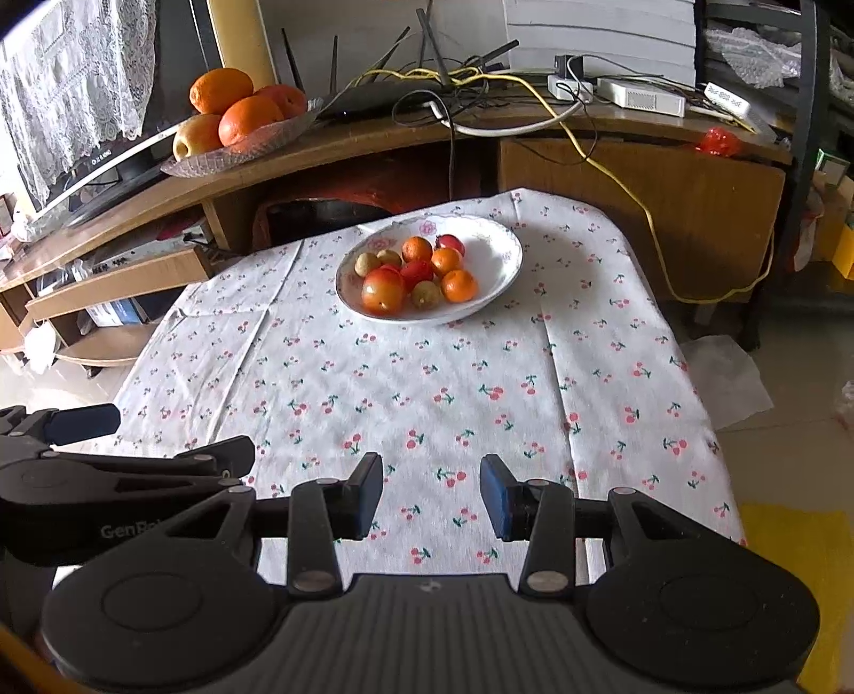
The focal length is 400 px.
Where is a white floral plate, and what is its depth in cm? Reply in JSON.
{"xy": [497, 251], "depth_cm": 39.1}
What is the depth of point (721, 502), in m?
0.20
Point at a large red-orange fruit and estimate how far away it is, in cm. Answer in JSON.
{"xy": [382, 290], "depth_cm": 33.8}
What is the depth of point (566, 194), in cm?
44.8
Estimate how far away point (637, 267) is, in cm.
36.3
